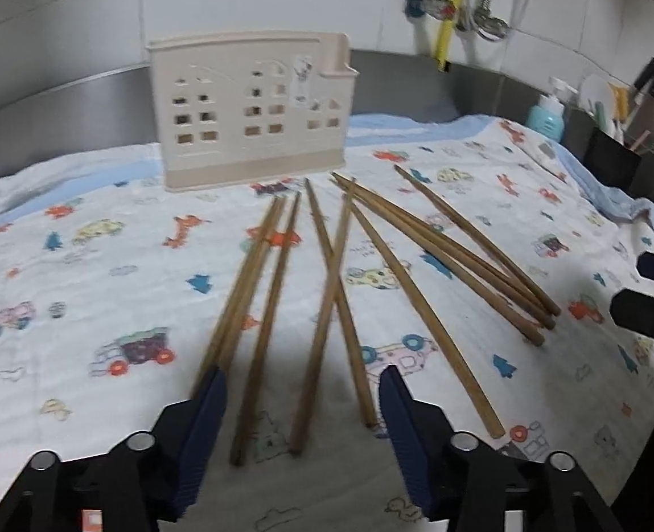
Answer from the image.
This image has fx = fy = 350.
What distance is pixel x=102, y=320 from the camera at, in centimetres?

~19.0 centimetres

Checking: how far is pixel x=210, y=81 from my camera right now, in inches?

~9.9 inches

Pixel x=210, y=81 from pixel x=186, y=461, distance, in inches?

~10.9 inches

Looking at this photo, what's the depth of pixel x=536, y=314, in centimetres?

~23.6 centimetres

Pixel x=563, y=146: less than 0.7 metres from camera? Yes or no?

yes

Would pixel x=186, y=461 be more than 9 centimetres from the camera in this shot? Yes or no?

no

